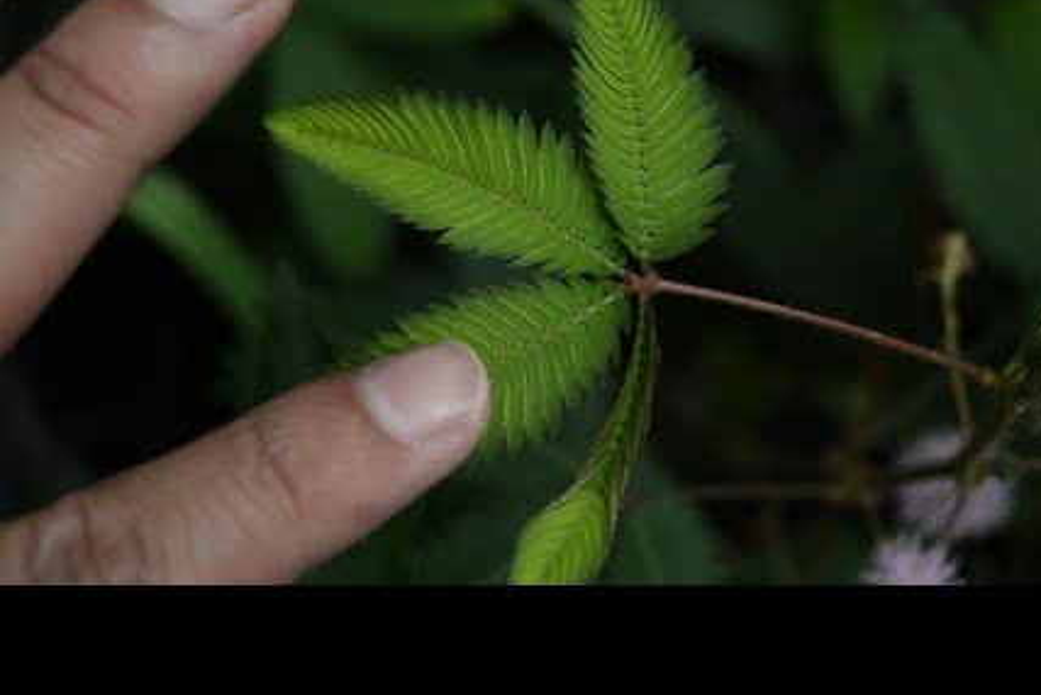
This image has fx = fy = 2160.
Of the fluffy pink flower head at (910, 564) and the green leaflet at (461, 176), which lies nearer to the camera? green leaflet
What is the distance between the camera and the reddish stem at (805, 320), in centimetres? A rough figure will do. 24
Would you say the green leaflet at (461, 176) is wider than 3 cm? No
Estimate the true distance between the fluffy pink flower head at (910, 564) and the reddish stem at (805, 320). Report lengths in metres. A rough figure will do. 0.05
